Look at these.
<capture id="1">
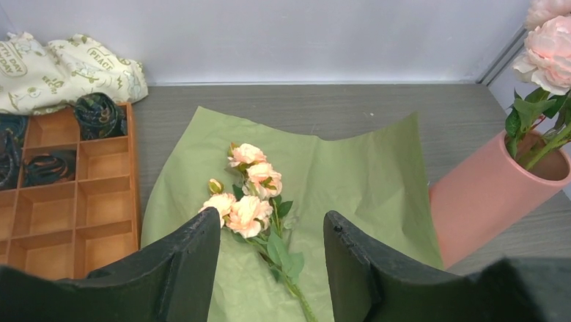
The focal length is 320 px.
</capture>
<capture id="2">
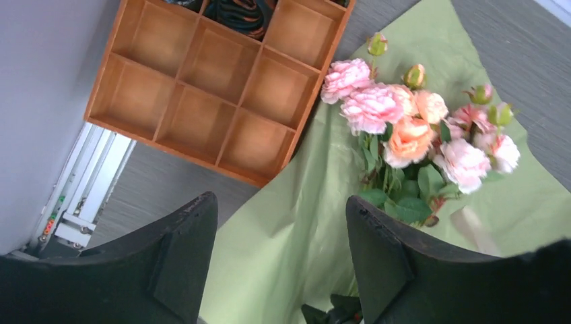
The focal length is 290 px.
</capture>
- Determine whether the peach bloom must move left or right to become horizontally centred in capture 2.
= left
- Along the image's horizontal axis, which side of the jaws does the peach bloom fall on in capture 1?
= right
